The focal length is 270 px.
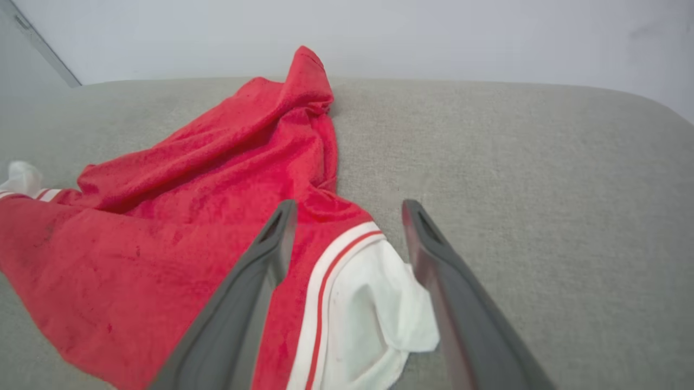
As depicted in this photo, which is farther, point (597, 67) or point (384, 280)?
point (597, 67)

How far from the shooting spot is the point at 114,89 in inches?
18.46

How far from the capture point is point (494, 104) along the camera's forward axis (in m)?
0.315

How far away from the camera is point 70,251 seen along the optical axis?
0.629ft

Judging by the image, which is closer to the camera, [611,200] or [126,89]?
[611,200]

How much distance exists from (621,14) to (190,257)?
2.229 ft

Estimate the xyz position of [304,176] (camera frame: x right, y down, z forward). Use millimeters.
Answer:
(-35, -13, 221)

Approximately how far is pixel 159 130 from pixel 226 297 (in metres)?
0.356

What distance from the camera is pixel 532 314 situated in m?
0.161

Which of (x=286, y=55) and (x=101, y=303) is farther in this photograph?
(x=286, y=55)

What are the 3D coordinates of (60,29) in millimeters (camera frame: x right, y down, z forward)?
(-764, -434, 650)

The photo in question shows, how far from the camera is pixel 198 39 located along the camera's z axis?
0.589 meters

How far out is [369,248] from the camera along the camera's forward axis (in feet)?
0.549

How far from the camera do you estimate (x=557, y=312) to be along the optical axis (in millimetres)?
161

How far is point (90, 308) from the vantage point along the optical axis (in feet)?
0.556

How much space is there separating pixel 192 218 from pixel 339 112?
197 mm

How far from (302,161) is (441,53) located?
421 mm

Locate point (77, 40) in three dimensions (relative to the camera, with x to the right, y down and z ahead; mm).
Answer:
(-723, -407, 665)

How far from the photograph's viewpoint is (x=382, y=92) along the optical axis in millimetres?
356

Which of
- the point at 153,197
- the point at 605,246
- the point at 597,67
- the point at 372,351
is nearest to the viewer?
the point at 372,351

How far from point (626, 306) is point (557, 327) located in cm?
5.2

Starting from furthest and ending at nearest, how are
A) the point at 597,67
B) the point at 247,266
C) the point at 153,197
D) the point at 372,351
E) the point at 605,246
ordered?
the point at 597,67 > the point at 153,197 > the point at 605,246 > the point at 372,351 > the point at 247,266

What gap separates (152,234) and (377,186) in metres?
0.184
